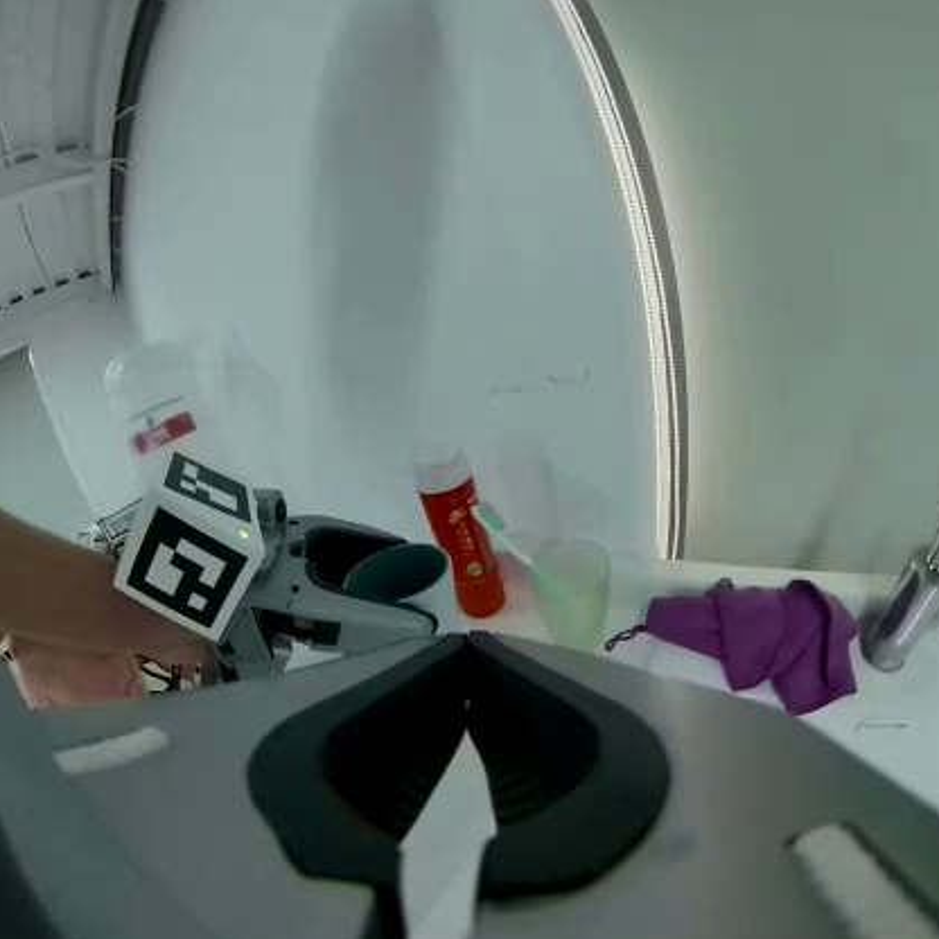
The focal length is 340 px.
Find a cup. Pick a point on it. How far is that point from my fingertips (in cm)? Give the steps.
Where the fingertips would meet: at (446, 623), depth ≈ 10.7 cm
Cup: at (569, 572), depth ≈ 32.0 cm
Ahead = object depth - fingertip depth = 32.0 - 10.7 = 21.3 cm
Right of the fingertips ≈ 10.8 cm
Down from the fingertips ≈ 5.4 cm
Total distance = √(ahead² + right² + down²) = √(21.3² + 10.8² + 5.4²) = 24.5 cm
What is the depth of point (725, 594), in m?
0.264
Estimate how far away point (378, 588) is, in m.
0.268
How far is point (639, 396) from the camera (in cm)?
29.8
